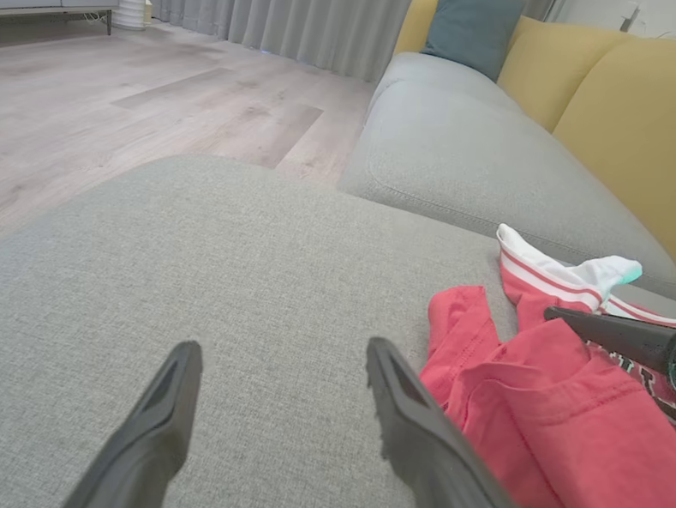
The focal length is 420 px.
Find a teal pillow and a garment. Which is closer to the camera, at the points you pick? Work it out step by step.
Teal pillow: at (477, 13), depth ≈ 220.6 cm
Garment: at (519, 389), depth ≈ 19.2 cm
Comparison: 19.2 < 220.6
Closer: garment
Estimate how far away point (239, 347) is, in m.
0.250
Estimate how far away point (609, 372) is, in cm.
21.6
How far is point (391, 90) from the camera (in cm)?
132.8
